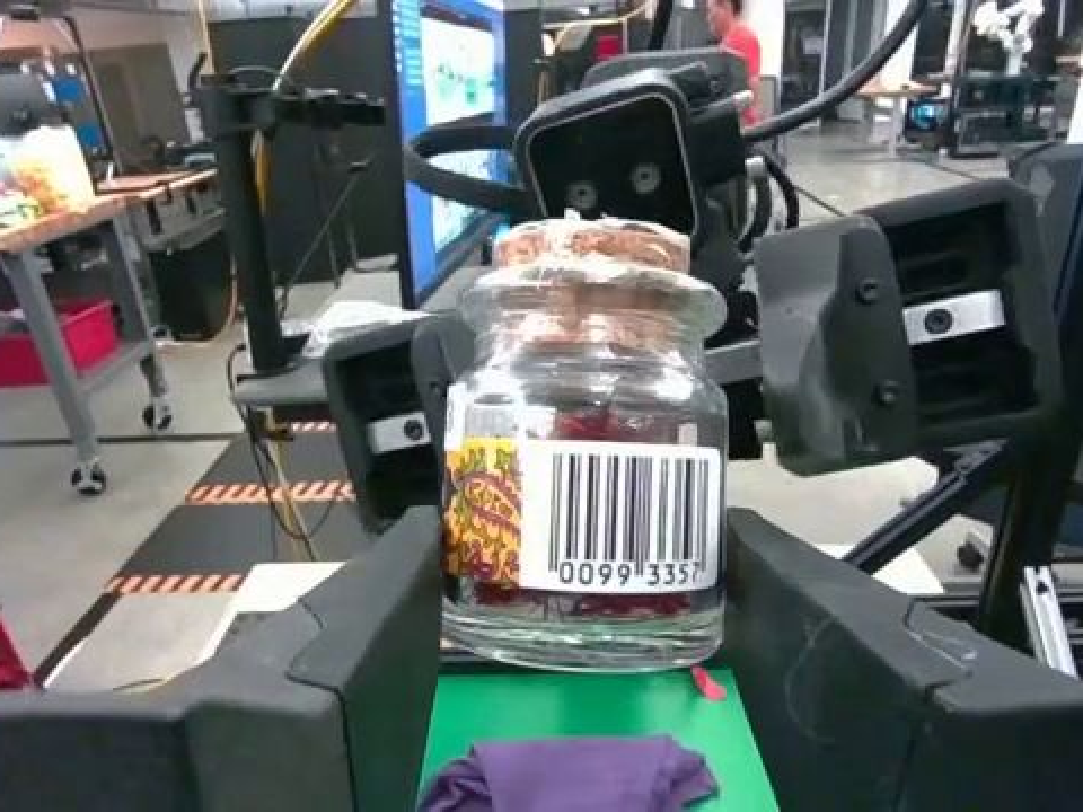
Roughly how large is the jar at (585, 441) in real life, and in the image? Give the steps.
Real size ≈ 5.5 cm
Opposite edges: (581, 668), (589, 222)
Size in pixels = √((589 − 581)² + (668 − 222)²) = 446 px
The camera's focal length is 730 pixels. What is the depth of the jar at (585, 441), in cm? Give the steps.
Distance = focal length × real size / size in pixels = 730 × 5.5 / 446 = 9.0 cm
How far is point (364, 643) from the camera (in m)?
0.07
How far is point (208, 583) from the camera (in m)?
2.30
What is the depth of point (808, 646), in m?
0.07
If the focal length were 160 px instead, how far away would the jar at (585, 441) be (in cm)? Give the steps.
Distance = focal length × real size / size in pixels = 160 × 5.5 / 446 = 2.0 cm
